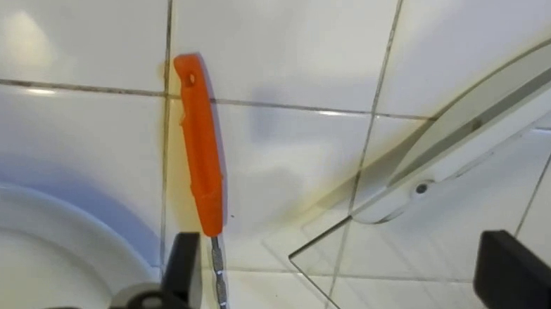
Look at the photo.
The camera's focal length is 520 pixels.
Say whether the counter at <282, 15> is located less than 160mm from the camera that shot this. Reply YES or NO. NO.
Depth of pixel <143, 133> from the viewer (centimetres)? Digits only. 27.1
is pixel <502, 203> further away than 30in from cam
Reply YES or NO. NO.
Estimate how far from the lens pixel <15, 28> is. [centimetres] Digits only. 24.0
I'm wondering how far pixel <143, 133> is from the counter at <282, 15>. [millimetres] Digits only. 94
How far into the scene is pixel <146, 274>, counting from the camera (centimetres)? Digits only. 30.6
